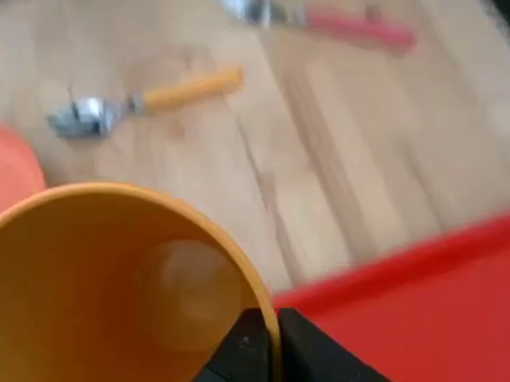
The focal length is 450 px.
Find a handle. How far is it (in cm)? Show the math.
Position in the image: (219, 83)
Edges: (145, 104), (242, 76)
Size in pixels = sqrt((242 - 145)^2 + (104 - 76)^2) = 101 px
Real size: about 9.7 cm
Distance = focal length * real size / size in pixels = 450 * 9.7 / 101 = 43.2 cm
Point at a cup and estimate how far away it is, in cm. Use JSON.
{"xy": [103, 286], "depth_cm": 15.1}
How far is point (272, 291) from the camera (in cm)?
34.8
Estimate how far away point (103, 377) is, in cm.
14.4
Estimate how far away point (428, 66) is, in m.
0.368
